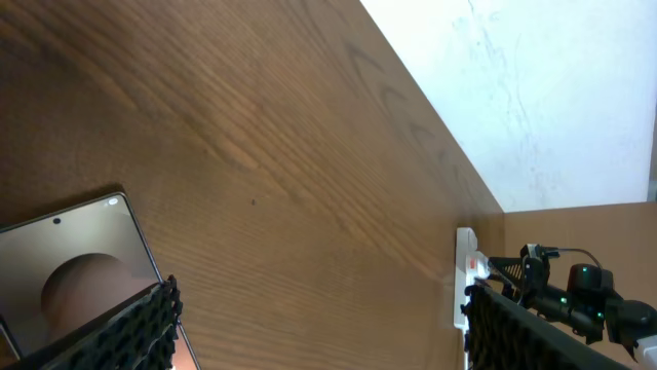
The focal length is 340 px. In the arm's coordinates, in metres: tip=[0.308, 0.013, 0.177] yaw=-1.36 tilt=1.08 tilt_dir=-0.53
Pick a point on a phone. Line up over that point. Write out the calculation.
Phone: pixel (78, 265)
Spot straight below the gripper: (98, 282)
Gap right in the picture ≈ -0.012 m
Gap up in the picture ≈ 0.010 m
Picture right, in the arm's axes = (cos(yaw), sin(yaw)) = (cos(-1.36), sin(-1.36)) = (0.209, -0.978)
Picture up, in the arm's axes = (-sin(yaw), cos(yaw)) = (0.978, 0.209)
Move = gap right × picture right + gap up × picture up = -0.012 × (0.209, -0.978) + 0.010 × (0.978, 0.209) = (0.007, 0.014) m
Target = tip + move = (0.308, 0.013) + (0.007, 0.014) = (0.315, 0.027) m
Length of the move = √(0.007² + 0.014²) = 0.016 m
Lined up before moving (within 0.02 m)? 0.016 < 0.02, so yes
